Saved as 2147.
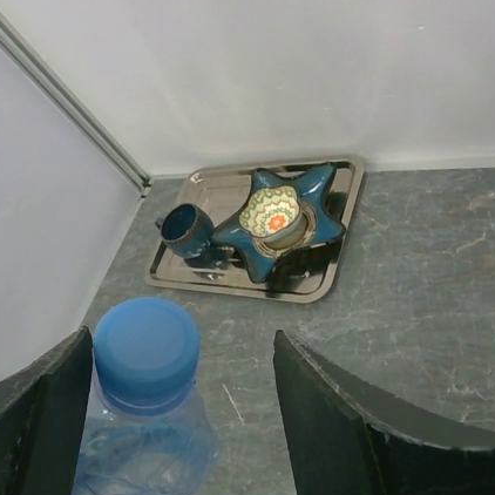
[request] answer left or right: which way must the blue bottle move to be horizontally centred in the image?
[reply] Right.
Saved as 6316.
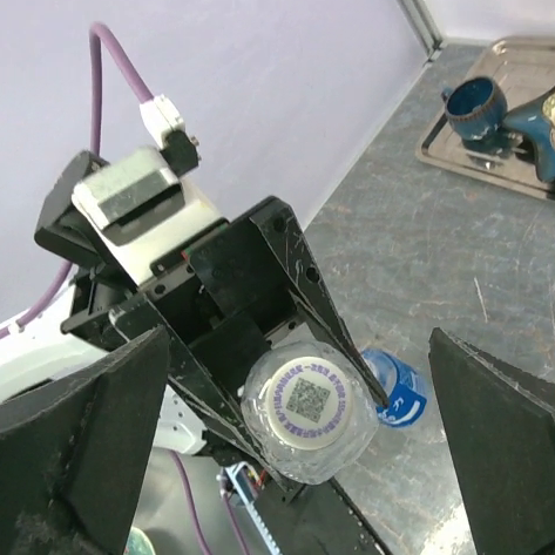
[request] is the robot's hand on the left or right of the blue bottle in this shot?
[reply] Left.
